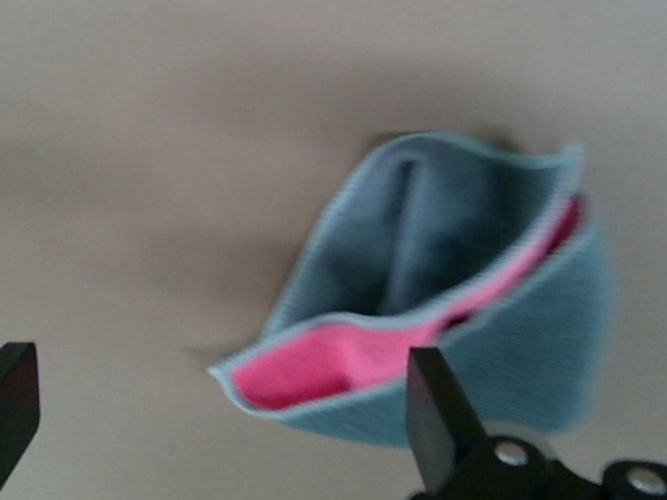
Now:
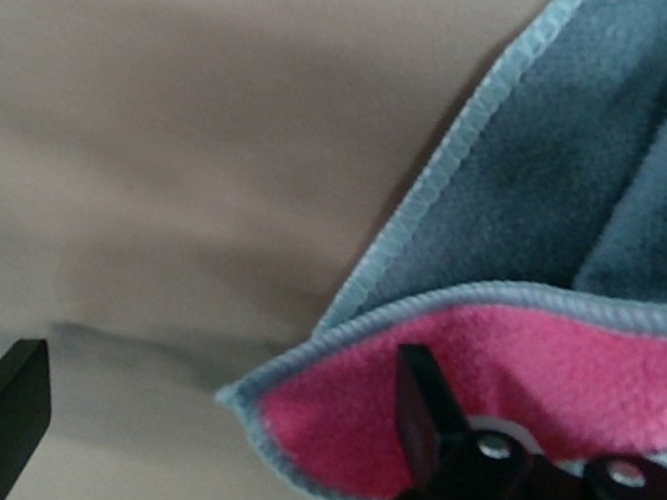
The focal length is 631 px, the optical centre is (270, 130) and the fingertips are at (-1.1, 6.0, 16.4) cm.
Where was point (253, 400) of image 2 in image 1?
[228, 373]
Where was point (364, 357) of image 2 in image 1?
[282, 350]
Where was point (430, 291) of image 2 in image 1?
[309, 318]
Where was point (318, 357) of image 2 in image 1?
[262, 351]
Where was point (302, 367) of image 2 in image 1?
[254, 356]
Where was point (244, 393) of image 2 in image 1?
[226, 374]
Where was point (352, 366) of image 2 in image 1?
[277, 354]
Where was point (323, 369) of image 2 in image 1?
[264, 356]
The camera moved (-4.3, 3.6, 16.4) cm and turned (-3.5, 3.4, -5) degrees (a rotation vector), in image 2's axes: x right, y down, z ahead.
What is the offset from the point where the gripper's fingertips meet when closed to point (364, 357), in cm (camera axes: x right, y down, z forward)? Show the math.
Same point in image 1: (282, 350)
Lens distortion: small
Corrected for the turn = (282, 350) rotated by (3.5, -3.4, 5) degrees = (227, 307)
Shift in x = 227 - 364 = -137 px
Pixels from centre = 227 - 270 = -43 px
Depth = (focal length * move right - pixels from centre * move ahead) / shift = (631 * (-4.3) - (-43) * 16.4) / (-137) = (-2713.3 - (-705.2)) / (-137) = -2008.1 / (-137) = 14.7 cm
Right of the camera = (x - centre x) * depth / focal length = (364 - 270) * 14.7 / 631 = 2.2 cm
Down from the camera = (y - centre y) * depth / focal length = (357 - 130) * 14.7 / 631 = 5.3 cm
Offset = (right, down, depth) - fingertips = (2.2, 5.3, 14.7) - (-1.1, 6.0, 16.4) = (3.3, -0.7, -1.7) cm
If I closed now, would that point be between the fingertips? maybe
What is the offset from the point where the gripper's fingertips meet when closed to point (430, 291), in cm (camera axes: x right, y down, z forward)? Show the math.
Same point in image 1: (309, 318)
Lens distortion: small
Corrected for the turn = (309, 318) rotated by (3.5, -3.4, 5) degrees = (257, 278)
Shift in x = 257 - 430 = -173 px
Pixels from centre = 257 - 270 = -13 px
Depth = (focal length * move right - pixels from centre * move ahead) / shift = (631 * (-4.3) - (-13) * 16.4) / (-173) = (-2713.3 - (-213.2)) / (-173) = -2500.1 / (-173) = 14.5 cm
Right of the camera = (x - centre x) * depth / focal length = (430 - 270) * 14.5 / 631 = 3.7 cm
Down from the camera = (y - centre y) * depth / focal length = (291 - 130) * 14.5 / 631 = 3.7 cm
Offset = (right, down, depth) - fingertips = (3.7, 3.7, 14.5) - (-1.1, 6.0, 16.4) = (4.8, -2.3, -1.9) cm
If I closed now, would that point be between the fingertips? no
